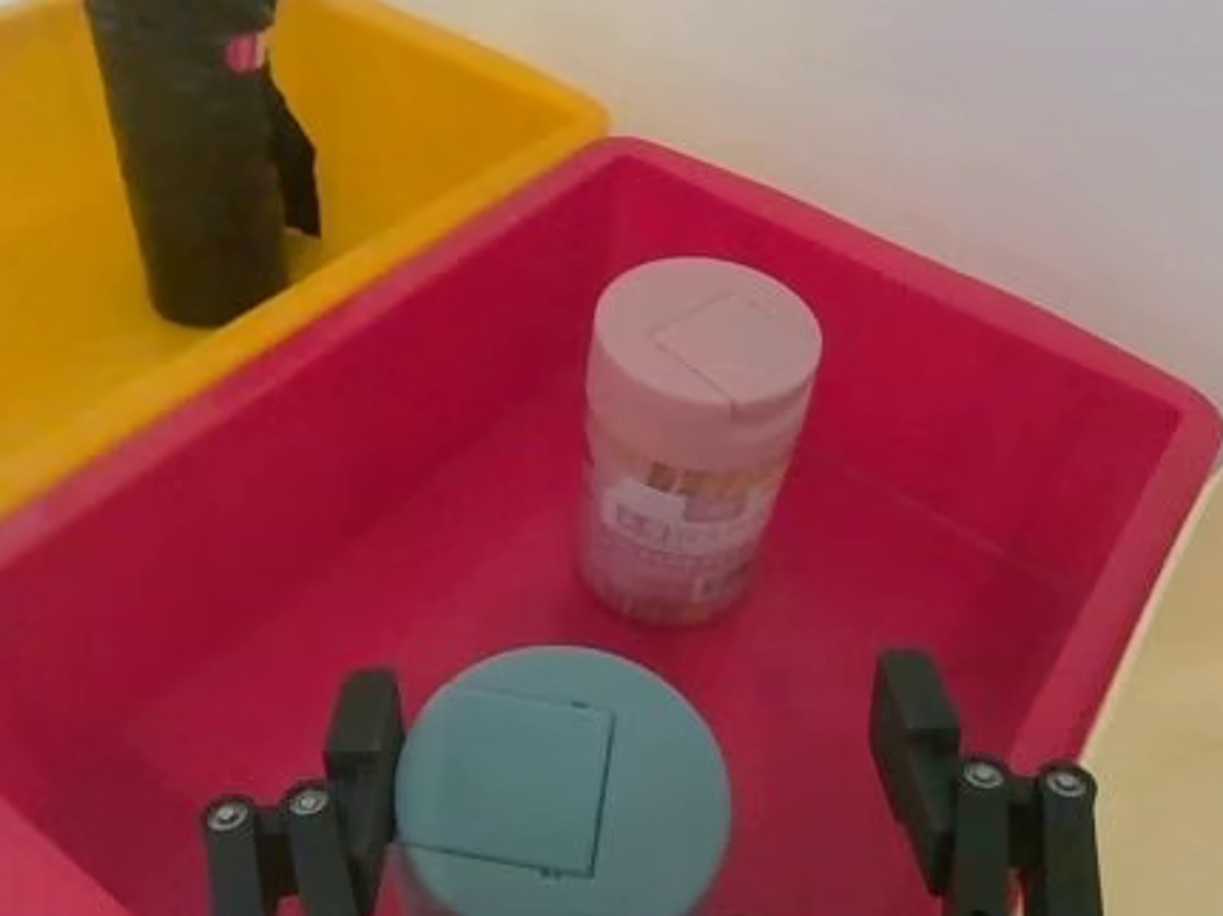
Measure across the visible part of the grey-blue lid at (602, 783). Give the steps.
Physical span ≈ 4.7 cm
Opposite edges: (398, 809), (723, 769)
Span in pixels = sqrt((723 - 398)^2 + (809 - 769)^2) = 327 px
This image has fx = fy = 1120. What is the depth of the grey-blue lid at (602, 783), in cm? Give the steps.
Depth = focal length * physical span / span in pixels = 1120 * 4.7 / 327 = 16.1 cm
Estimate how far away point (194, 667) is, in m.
0.258
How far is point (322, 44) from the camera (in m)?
0.367
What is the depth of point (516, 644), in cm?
27.6
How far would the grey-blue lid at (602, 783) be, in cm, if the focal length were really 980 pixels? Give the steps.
Depth = focal length * physical span / span in pixels = 980 * 4.7 / 327 = 14.1 cm
